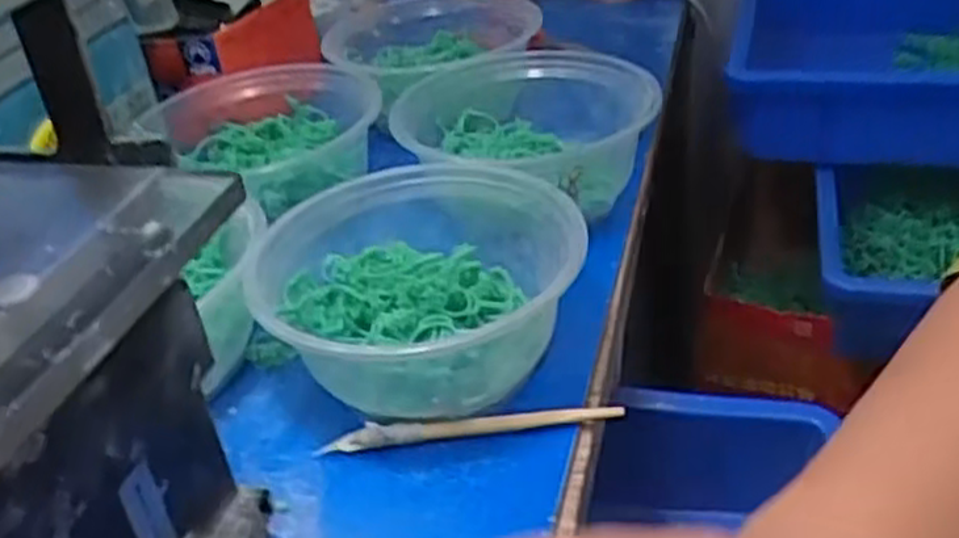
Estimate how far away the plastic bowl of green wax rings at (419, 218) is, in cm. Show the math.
Edges: (243, 270), (580, 270)
Physical size across the view ≈ 14.3 cm
Size in pixels = 580 − 243 = 337 px
Focal length ≈ 960 px
Depth = focal length × physical size / size in pixels = 960 × 14.3 / 337 = 40.7 cm
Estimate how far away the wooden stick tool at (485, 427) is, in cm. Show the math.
Edges: (323, 446), (624, 407)
Physical size across the view ≈ 12.0 cm
Size in pixels = √((624 − 323)² + (446 − 407)²) = 304 px
Depth = focal length × physical size / size in pixels = 960 × 12.0 / 304 = 37.9 cm
